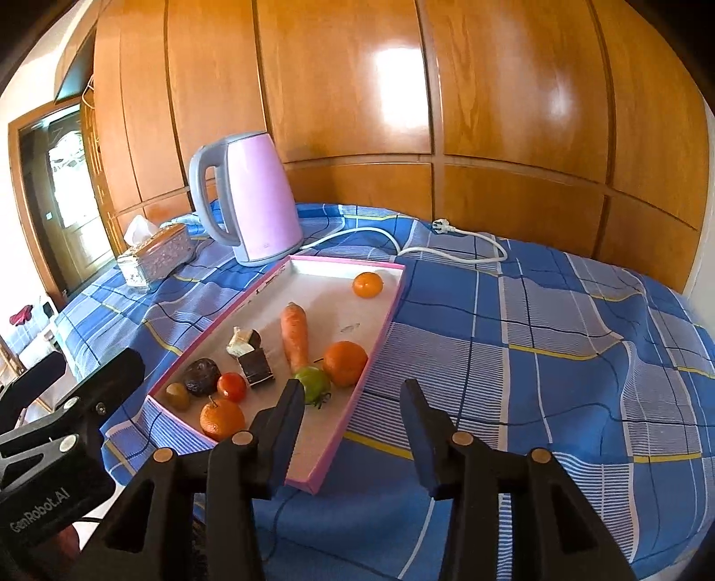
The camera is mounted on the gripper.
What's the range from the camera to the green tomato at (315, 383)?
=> 21.8 centimeters
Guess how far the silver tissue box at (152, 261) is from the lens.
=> 46.4 centimeters
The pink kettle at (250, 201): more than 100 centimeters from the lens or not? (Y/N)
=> N
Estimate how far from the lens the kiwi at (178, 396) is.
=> 21.6 centimeters
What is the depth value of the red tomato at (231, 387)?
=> 22.4 centimeters
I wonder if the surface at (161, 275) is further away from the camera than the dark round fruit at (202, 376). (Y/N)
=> Y
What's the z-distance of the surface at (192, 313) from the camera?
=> 35.6 centimeters
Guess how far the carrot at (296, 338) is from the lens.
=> 27.1 centimeters
